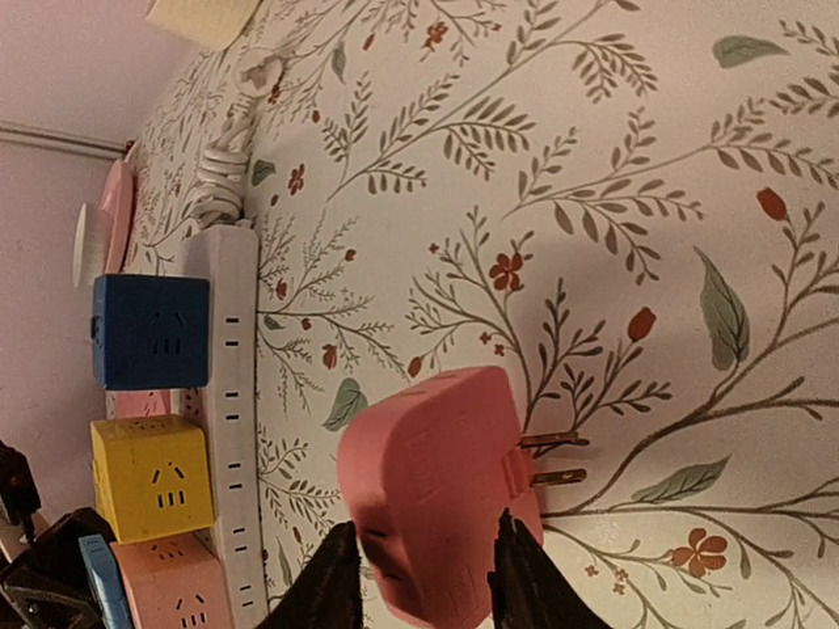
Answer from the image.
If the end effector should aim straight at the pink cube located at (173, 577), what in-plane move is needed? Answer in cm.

left 14.2 cm and down 13.3 cm

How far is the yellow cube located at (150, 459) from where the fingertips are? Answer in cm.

16.8 cm

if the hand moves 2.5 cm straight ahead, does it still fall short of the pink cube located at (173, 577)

yes

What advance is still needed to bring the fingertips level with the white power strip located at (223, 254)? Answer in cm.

15.8 cm

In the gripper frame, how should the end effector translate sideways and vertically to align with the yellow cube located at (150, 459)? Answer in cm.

left 13.7 cm and down 5.9 cm

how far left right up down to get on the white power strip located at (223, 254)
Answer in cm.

left 10.9 cm and up 1.8 cm

